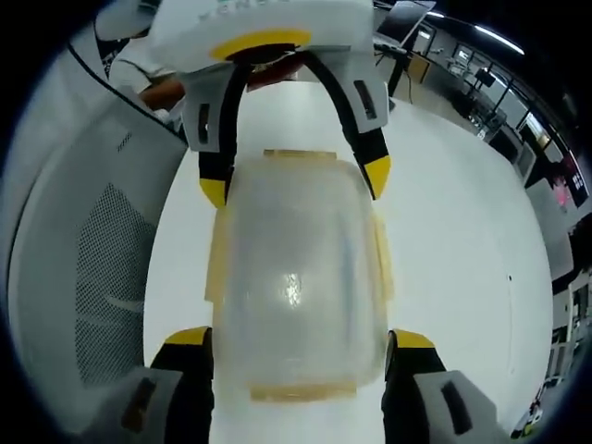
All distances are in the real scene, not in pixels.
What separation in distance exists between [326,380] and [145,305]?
19.9 centimetres

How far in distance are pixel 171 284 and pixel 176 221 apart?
76 mm

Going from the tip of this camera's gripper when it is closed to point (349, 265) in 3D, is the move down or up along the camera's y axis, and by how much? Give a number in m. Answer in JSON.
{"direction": "up", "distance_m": 0.029}

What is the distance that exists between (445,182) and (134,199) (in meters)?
0.486

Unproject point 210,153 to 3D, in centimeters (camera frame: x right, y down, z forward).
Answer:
(-5.6, -5.3, 11.1)

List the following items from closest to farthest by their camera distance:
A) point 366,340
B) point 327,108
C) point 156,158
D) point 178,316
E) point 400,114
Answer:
point 366,340 → point 178,316 → point 156,158 → point 327,108 → point 400,114

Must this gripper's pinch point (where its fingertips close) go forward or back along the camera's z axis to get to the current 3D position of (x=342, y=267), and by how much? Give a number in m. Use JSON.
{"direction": "forward", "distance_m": 0.030}

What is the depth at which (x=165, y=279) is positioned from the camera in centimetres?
17.4

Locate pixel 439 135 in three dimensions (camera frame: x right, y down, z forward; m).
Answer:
(0.351, -0.243, 0.334)

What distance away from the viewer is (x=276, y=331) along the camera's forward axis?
136 mm

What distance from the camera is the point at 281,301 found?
146mm

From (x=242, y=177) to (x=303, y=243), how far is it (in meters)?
0.087

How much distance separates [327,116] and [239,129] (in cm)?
15.8

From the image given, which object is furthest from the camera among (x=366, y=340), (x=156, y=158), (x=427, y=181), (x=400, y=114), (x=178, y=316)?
(x=400, y=114)

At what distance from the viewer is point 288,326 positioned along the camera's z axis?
0.138 m

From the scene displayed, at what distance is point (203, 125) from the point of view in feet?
0.319

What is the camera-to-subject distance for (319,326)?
0.138 meters

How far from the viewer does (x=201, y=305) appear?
16.8cm

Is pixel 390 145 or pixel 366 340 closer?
pixel 366 340

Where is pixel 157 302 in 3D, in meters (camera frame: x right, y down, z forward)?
(-0.150, 0.074, 0.163)

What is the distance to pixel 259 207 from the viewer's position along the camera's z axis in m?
0.171

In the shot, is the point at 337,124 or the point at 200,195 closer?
the point at 200,195

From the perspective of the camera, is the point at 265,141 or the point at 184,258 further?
the point at 265,141

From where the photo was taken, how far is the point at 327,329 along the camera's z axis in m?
0.137

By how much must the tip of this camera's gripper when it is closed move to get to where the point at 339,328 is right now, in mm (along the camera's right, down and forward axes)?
(22, 18, 10)

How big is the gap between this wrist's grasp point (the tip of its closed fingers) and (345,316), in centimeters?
3.3

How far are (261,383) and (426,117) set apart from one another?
63.0cm
